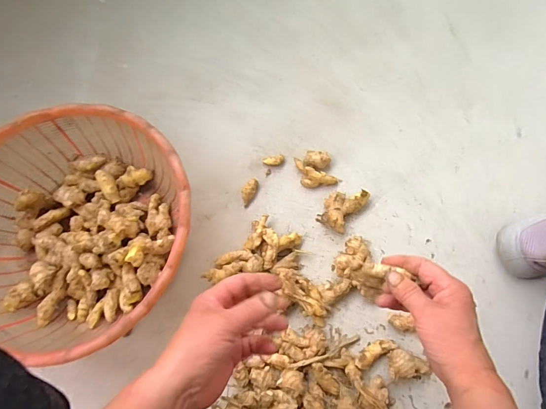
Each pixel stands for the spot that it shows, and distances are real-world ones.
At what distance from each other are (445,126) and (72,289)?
675mm

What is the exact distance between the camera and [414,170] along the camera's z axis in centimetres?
59.7

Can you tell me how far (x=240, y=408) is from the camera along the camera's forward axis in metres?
0.484

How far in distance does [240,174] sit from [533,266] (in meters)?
0.457

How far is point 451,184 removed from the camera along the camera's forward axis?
587mm

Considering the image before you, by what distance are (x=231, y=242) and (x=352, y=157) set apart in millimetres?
256

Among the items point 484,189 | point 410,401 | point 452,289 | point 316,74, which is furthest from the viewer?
point 316,74

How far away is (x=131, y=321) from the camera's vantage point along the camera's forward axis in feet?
1.399

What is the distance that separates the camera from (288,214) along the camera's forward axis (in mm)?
583

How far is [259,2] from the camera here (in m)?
0.719

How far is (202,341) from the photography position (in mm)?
256

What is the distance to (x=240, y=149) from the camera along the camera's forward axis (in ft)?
2.039

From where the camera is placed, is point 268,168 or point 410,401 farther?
point 268,168

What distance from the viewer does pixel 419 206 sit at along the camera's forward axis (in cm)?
57.9

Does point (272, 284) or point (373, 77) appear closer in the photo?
point (272, 284)

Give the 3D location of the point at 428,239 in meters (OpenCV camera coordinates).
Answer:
(0.249, 0.056, 0.562)

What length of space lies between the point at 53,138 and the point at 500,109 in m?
0.774

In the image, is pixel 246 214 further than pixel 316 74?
No

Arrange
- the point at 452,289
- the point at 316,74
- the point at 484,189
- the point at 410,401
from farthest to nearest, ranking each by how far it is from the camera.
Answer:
1. the point at 316,74
2. the point at 484,189
3. the point at 410,401
4. the point at 452,289

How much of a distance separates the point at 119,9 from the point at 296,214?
1.927 feet

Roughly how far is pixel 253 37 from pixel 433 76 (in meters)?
0.355

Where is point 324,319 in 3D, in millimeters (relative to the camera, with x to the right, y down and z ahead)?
(77, 173, 525)

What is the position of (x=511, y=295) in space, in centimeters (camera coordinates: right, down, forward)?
(35.7, 13.7, 52.8)
